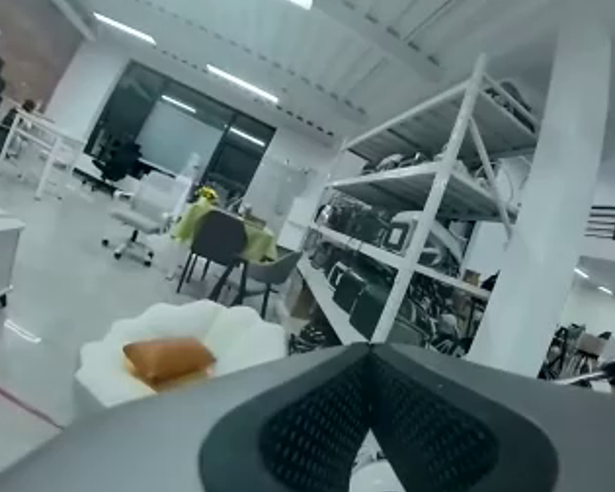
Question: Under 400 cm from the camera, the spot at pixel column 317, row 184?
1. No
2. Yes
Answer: 1

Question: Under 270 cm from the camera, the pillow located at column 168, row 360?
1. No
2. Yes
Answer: 2

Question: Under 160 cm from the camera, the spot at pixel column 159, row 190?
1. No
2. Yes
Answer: 1

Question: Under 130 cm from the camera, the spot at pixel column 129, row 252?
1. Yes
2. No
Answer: 2

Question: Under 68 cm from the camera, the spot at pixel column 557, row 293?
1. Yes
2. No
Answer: 2

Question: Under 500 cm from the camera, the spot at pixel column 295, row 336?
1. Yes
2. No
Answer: 1

